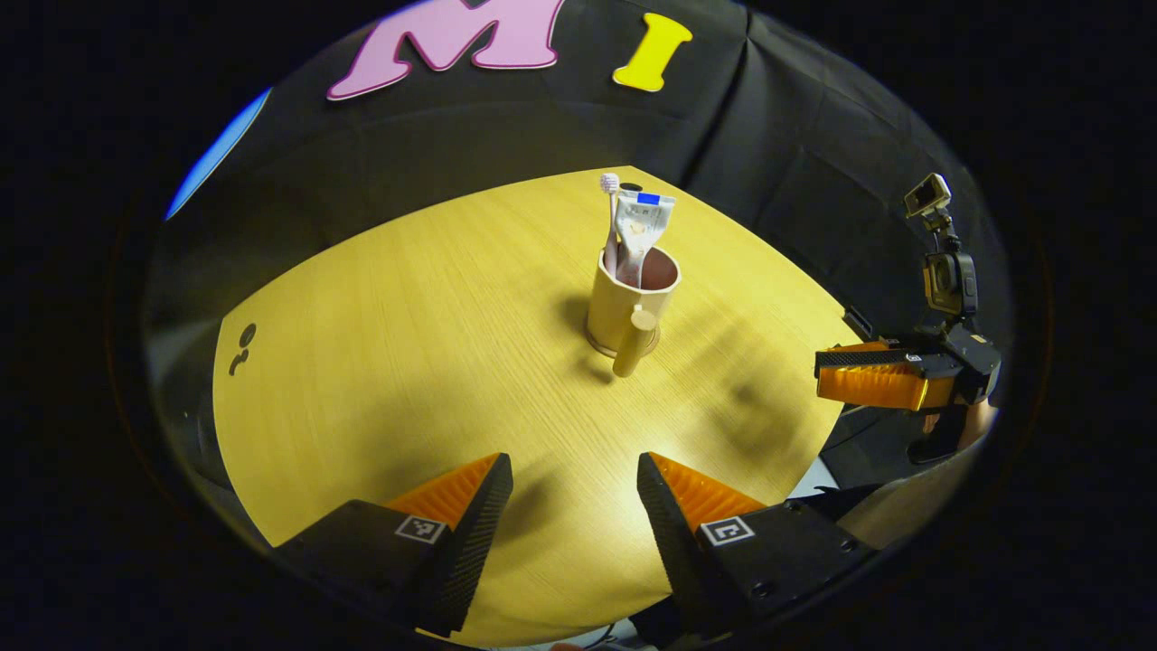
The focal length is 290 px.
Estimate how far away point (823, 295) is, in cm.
43.2
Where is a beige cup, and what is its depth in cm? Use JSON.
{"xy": [616, 297], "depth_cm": 24.4}
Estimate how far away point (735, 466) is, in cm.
23.8
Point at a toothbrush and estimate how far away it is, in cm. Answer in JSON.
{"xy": [608, 254], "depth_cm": 24.6}
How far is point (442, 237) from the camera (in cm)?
41.4
